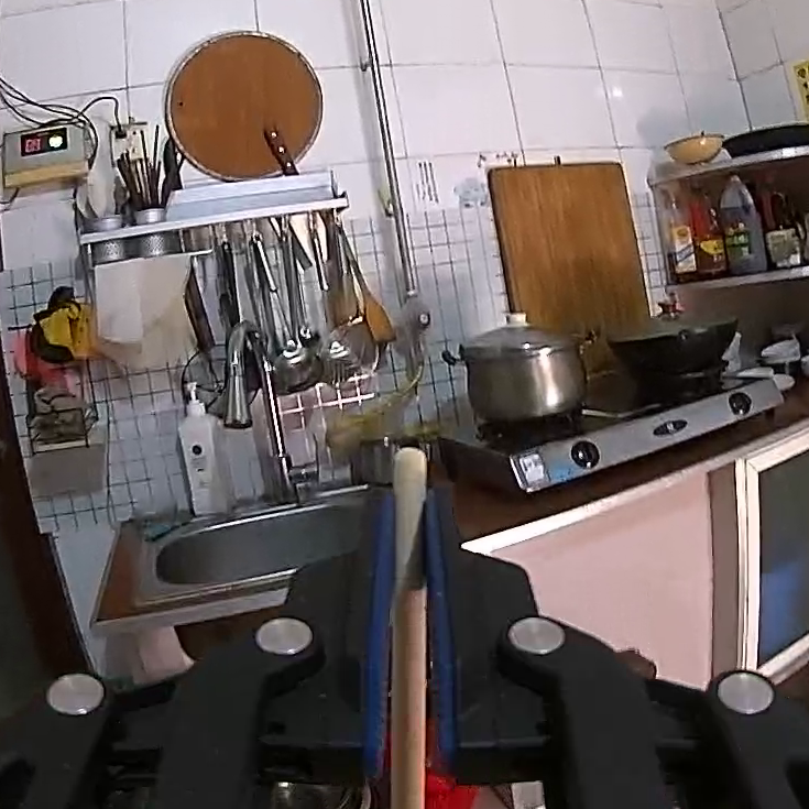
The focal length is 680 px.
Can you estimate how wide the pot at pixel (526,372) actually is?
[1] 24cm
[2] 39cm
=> [1] 24cm
